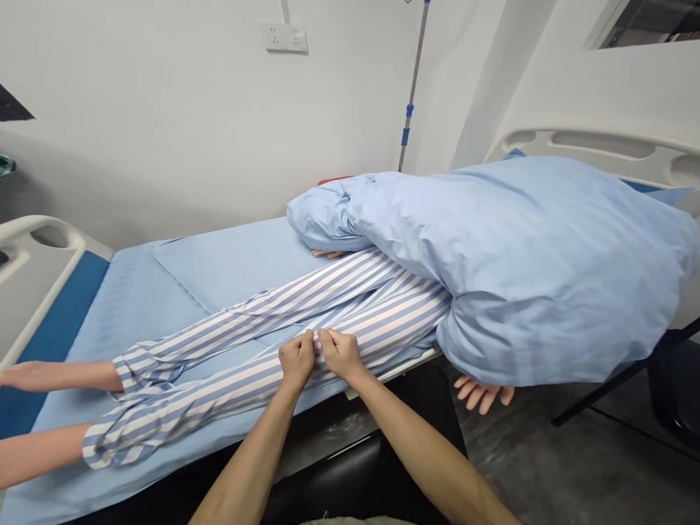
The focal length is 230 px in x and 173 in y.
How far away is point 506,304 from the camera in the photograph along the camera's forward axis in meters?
0.349

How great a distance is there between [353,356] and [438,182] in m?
0.525

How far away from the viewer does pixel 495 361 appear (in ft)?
1.285

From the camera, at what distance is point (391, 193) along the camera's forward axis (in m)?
0.535

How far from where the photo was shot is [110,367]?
1.538ft

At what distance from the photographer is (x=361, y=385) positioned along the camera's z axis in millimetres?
349

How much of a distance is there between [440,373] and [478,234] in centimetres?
53.0

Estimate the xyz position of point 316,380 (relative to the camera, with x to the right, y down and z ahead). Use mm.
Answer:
(-69, 321, 470)

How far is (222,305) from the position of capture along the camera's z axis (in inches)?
26.62

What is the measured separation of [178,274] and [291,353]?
2.053 ft

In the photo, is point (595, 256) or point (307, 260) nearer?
point (595, 256)

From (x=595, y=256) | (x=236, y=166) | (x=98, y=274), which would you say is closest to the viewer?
(x=595, y=256)

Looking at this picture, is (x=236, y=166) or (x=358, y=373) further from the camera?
(x=236, y=166)

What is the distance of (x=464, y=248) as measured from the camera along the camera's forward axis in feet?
1.278

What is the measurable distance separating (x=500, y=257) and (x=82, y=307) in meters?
1.079

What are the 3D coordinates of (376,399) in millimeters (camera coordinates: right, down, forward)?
(40, 272, 340)

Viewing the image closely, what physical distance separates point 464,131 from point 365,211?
1.132m

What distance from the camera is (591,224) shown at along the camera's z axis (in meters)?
0.383

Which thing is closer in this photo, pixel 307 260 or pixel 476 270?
pixel 476 270

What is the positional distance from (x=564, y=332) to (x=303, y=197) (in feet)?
2.450

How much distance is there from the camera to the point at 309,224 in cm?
70.8

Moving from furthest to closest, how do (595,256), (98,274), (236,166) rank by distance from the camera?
(236,166)
(98,274)
(595,256)

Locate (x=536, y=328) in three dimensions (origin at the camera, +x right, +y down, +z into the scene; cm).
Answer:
(28.8, 13.4, 33.9)
